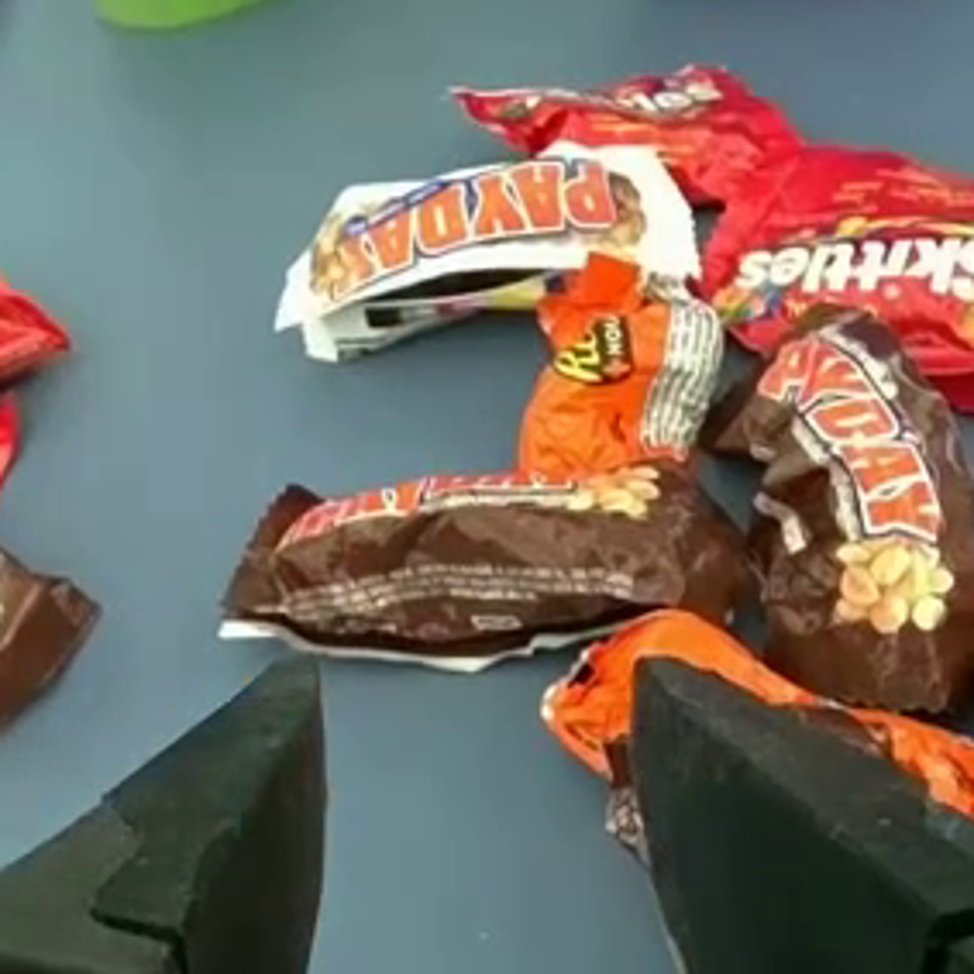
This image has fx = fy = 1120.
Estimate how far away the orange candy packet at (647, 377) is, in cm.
22.3
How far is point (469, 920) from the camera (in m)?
0.181
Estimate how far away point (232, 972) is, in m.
0.069
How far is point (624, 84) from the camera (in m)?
0.312
